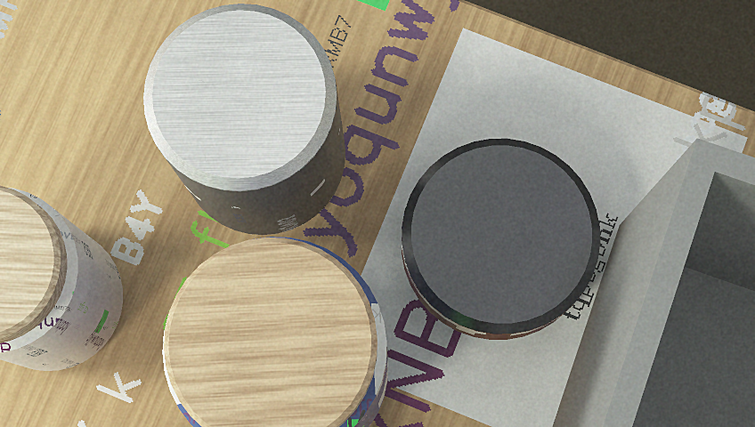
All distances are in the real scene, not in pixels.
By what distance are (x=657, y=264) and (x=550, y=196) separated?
0.476 ft

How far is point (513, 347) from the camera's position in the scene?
0.642 m

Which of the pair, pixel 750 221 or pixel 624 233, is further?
pixel 624 233

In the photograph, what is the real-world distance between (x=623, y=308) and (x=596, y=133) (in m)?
0.153

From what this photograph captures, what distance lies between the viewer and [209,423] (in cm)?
49.8

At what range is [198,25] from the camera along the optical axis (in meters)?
0.556

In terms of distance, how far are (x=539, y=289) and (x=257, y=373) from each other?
15.7cm

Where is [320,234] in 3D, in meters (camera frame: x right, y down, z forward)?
(-0.025, 0.009, 0.652)

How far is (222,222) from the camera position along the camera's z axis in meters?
0.642

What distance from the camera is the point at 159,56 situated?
1.822 ft

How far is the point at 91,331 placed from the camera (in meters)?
0.602

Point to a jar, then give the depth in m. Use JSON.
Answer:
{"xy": [276, 340], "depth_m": 0.503}

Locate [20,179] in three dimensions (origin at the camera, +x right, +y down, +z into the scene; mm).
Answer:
(-162, -16, 659)

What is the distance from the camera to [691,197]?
481 millimetres

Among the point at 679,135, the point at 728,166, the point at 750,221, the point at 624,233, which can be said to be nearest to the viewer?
the point at 728,166

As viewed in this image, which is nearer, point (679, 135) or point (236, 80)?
point (236, 80)

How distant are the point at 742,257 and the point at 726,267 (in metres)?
0.028

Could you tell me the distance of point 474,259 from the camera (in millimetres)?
614
